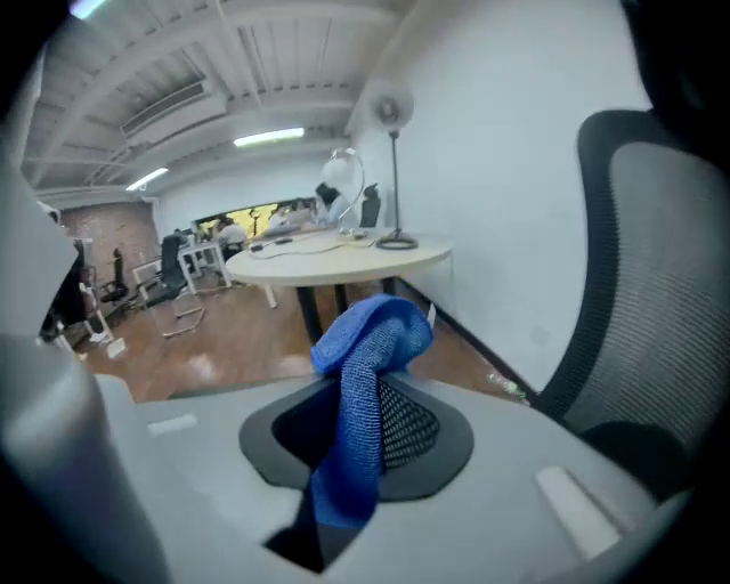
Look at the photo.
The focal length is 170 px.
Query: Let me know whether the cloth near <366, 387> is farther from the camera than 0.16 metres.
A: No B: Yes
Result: A
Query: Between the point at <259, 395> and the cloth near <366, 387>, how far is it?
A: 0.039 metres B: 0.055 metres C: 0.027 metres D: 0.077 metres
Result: B
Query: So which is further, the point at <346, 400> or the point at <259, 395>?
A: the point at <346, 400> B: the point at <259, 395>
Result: A
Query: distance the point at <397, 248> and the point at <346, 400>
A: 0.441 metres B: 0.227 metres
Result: A
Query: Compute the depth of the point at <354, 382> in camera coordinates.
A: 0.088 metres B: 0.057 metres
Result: A
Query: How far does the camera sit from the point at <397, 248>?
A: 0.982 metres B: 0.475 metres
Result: B
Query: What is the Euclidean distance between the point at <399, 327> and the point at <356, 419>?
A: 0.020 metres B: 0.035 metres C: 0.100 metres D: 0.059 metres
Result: D
